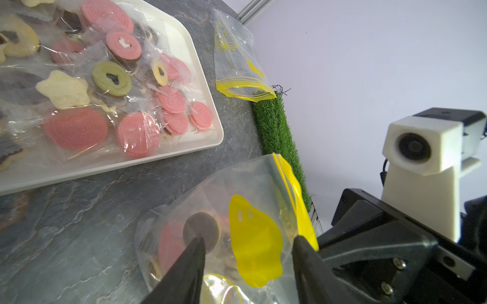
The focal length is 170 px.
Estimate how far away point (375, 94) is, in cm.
53.7
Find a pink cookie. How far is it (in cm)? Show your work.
Pixel: (202, 116)
Endpoints: (198, 130), (203, 103)
Size in the image = sqrt((203 - 198)**2 + (130 - 103)**2) = 27 px
True size ~ 4.9 cm
Distance from the camera = focal length * true size / size in the image = 170 * 4.9 / 27 = 30.9 cm
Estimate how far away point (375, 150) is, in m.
0.56
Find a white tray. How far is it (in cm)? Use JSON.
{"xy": [43, 176], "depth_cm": 13.9}
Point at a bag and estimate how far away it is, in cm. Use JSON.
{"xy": [242, 81], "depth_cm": 38.6}
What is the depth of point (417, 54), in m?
0.48
